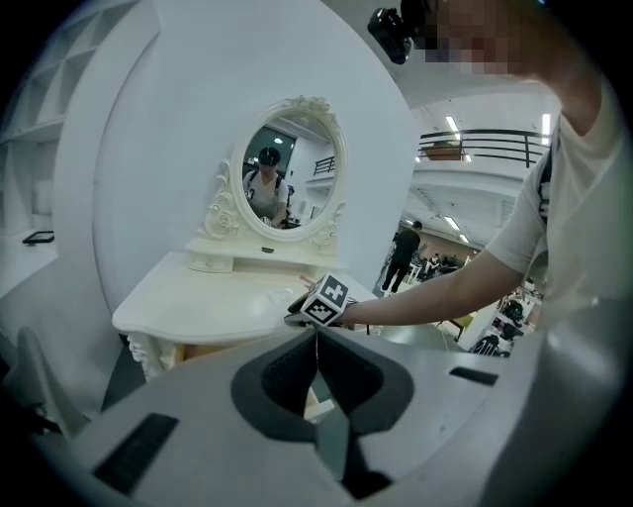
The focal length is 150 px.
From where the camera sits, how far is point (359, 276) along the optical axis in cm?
106.5

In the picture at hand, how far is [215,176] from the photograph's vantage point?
519 millimetres

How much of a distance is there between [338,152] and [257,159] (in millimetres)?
402

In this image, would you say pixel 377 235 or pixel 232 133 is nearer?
pixel 232 133

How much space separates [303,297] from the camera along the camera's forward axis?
16.59 inches

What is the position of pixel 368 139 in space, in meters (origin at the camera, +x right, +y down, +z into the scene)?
(0.319, -0.681, 0.731)

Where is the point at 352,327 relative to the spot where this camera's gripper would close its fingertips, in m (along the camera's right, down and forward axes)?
(0.085, 0.128, 0.230)

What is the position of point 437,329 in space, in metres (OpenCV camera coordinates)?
(2.181, 1.341, 2.039)

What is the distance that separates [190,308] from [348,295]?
400 millimetres

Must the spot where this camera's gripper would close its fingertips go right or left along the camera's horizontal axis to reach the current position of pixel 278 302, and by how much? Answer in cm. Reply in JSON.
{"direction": "left", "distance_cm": 12.8}

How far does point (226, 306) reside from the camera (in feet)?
1.23

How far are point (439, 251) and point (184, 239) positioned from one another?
6383 mm

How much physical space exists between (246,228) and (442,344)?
2.70 meters

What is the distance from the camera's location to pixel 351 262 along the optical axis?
0.98 metres

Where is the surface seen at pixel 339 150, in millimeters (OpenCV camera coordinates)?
(127, -528, 665)

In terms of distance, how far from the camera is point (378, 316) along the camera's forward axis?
0.28 m

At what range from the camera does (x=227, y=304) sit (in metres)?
0.39

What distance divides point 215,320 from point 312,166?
747 mm

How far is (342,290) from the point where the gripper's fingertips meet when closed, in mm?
193

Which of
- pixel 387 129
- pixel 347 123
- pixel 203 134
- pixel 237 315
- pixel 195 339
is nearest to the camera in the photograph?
pixel 195 339

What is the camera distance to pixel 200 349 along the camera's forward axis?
0.33 meters

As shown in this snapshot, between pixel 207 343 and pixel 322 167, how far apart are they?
837 mm

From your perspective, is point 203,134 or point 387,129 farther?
point 387,129

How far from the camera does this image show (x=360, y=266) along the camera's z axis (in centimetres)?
103.6

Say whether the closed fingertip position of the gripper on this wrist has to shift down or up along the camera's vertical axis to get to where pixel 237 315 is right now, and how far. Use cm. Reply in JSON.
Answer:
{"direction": "down", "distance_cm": 11.3}

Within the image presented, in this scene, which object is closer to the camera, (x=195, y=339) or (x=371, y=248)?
(x=195, y=339)

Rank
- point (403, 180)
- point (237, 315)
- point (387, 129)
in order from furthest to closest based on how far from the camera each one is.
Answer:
point (403, 180) → point (387, 129) → point (237, 315)
